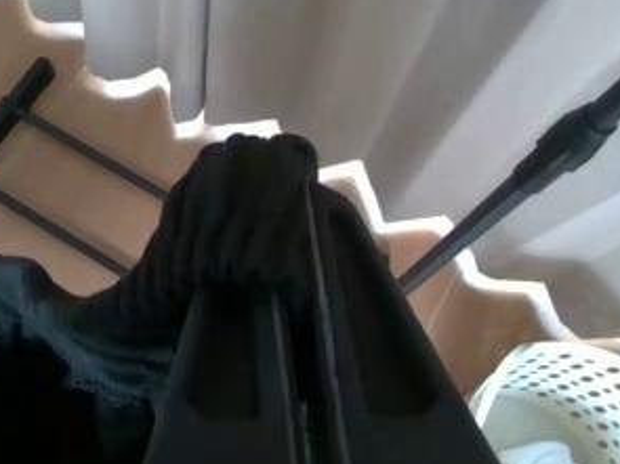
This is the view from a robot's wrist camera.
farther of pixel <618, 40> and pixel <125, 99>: Pixel <125, 99>.
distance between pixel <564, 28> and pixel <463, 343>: 70 cm.
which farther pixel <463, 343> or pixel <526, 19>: Pixel <463, 343>.
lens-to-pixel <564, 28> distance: 75 cm.
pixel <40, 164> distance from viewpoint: 127 cm.
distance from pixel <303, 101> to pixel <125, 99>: 42 cm.
